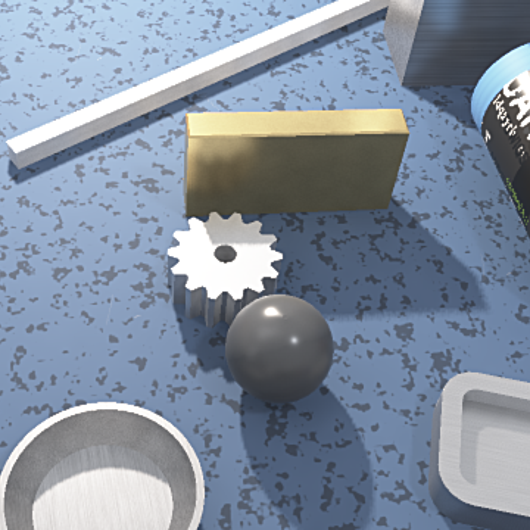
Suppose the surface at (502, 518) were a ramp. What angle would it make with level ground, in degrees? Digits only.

89

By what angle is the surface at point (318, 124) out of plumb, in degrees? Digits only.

89

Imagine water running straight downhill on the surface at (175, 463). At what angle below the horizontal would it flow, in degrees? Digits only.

55

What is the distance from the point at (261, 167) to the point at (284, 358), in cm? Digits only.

9.7

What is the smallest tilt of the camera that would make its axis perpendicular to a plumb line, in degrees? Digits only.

51

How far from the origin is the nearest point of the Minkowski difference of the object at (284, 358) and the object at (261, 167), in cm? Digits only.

6.4

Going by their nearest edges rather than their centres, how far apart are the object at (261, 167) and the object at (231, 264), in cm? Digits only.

1.5

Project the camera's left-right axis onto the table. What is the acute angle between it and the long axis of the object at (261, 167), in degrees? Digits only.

8

